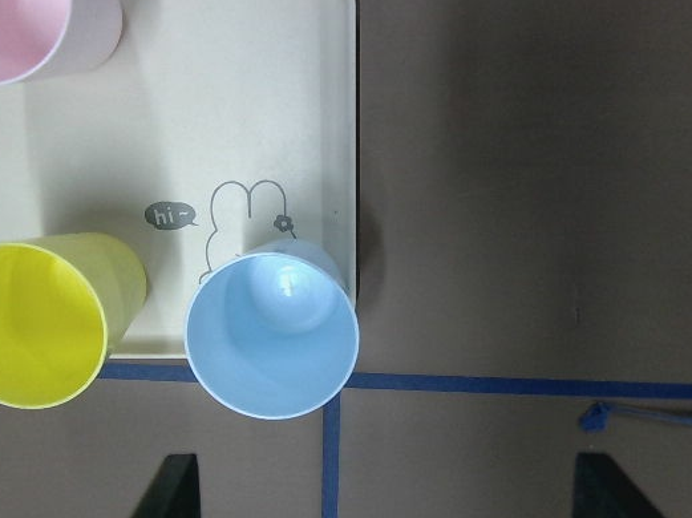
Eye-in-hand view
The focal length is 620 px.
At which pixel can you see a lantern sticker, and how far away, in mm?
not in this picture
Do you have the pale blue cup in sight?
yes
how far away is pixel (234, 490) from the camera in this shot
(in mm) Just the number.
380
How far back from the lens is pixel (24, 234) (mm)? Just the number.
344
